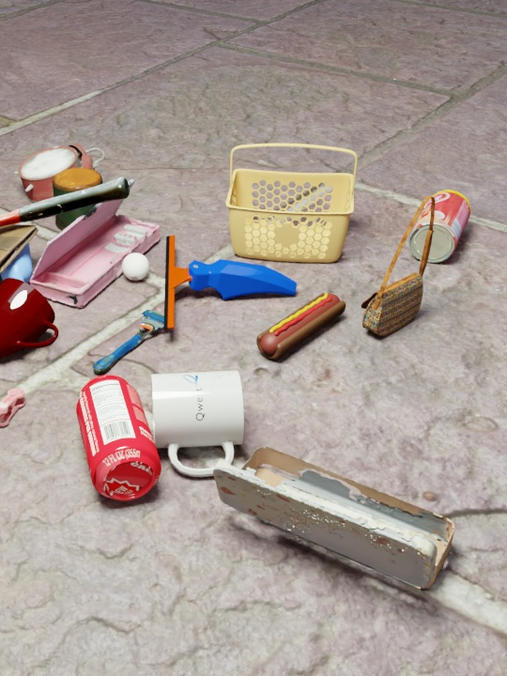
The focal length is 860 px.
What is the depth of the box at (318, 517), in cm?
83.4
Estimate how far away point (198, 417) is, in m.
0.92
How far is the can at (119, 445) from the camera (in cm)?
94.1
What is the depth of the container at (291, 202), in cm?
128.8
